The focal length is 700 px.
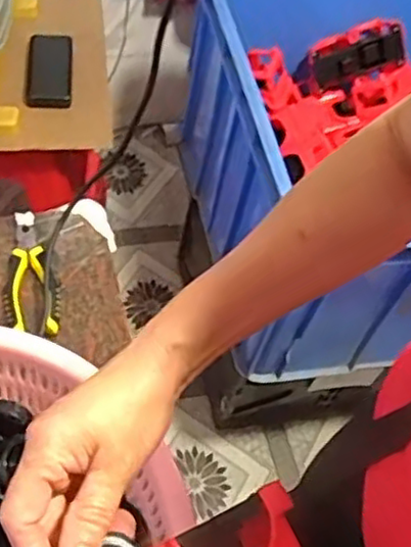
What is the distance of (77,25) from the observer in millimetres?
1271

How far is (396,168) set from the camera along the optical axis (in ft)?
1.373

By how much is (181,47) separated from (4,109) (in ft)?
2.216

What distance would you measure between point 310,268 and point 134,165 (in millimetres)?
1397

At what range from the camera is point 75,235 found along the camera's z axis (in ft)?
2.665

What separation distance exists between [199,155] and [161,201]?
0.489 m

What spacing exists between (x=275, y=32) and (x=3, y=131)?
19.72 inches

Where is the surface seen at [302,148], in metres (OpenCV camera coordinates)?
(0.150, -0.196, 1.134)

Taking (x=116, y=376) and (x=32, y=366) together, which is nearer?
(x=116, y=376)

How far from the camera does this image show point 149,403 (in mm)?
359

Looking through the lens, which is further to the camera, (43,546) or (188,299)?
(188,299)

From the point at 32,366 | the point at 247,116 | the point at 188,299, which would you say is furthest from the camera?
the point at 247,116

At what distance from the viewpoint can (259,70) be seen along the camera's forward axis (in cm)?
120.7

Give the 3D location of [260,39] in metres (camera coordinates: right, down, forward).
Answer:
(0.092, -0.402, 1.240)

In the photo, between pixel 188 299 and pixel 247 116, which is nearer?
pixel 188 299

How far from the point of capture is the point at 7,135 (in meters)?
1.083

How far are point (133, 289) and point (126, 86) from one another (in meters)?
0.476

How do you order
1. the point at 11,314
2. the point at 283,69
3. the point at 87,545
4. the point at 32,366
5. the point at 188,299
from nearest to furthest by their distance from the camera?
the point at 87,545, the point at 188,299, the point at 32,366, the point at 11,314, the point at 283,69

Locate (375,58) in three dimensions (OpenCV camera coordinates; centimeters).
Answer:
(28.6, -36.4, 124.0)

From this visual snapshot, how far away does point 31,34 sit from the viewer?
48.45 inches

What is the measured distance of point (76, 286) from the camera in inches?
30.21

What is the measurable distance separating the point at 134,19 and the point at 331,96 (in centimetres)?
52.2

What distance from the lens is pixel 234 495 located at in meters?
1.300
